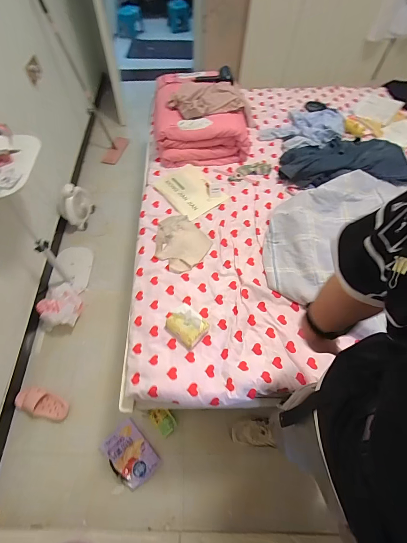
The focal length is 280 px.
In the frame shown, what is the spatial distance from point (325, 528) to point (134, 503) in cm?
71.5

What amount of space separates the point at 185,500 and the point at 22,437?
73.4 centimetres

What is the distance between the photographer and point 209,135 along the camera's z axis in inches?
52.26

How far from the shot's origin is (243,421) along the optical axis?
1.224 meters

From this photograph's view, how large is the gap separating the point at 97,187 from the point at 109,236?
1.443 ft

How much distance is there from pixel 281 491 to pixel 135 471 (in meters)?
0.585

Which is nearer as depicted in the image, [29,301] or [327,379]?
[327,379]

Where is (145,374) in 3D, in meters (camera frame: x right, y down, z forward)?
(-0.184, 0.319, 0.859)

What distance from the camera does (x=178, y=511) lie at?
1089mm

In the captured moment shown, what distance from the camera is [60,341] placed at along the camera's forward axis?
4.605ft

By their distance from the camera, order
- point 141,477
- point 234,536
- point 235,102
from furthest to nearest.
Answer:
point 235,102
point 141,477
point 234,536

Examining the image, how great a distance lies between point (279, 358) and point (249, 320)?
0.149 metres

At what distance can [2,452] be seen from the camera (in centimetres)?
113.6

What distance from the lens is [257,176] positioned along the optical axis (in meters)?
1.398

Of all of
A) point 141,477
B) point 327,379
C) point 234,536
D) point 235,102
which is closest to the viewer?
point 327,379

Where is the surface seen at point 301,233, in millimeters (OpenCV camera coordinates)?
(386, -156, 1134)

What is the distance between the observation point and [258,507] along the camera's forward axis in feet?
3.612

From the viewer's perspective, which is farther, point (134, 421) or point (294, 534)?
point (134, 421)

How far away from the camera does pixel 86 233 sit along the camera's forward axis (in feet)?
6.096

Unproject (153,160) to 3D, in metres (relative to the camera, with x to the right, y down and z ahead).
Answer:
(-0.266, -0.588, 1.425)

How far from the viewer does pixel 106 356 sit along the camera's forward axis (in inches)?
55.69

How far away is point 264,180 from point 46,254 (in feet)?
3.755

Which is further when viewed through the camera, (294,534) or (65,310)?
(65,310)
